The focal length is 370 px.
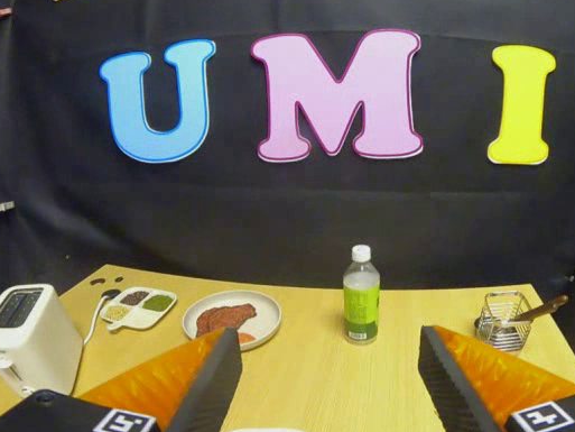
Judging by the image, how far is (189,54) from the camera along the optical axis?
75.6 cm

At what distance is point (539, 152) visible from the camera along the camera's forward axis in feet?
2.251

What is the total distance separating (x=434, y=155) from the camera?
0.739 meters

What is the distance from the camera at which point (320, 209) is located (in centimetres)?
83.6

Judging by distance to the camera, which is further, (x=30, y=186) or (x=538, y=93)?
(x=30, y=186)

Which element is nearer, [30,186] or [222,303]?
[222,303]

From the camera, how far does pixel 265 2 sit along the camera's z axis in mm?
681

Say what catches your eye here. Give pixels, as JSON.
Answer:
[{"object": "wire basket", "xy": [503, 320]}]

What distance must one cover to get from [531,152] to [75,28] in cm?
127.1

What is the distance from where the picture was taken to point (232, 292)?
2.631 feet

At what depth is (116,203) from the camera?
0.965 metres

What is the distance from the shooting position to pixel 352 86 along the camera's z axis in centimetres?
71.5

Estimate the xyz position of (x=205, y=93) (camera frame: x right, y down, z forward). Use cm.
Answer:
(-19.4, -31.5, 78.6)

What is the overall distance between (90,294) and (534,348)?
1019 millimetres

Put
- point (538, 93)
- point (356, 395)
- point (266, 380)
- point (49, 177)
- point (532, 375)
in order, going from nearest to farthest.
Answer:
1. point (532, 375)
2. point (356, 395)
3. point (266, 380)
4. point (538, 93)
5. point (49, 177)

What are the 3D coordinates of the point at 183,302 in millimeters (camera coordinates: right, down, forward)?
(-247, 233, 820)

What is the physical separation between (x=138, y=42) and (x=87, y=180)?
46.6cm

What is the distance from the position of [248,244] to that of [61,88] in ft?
2.508
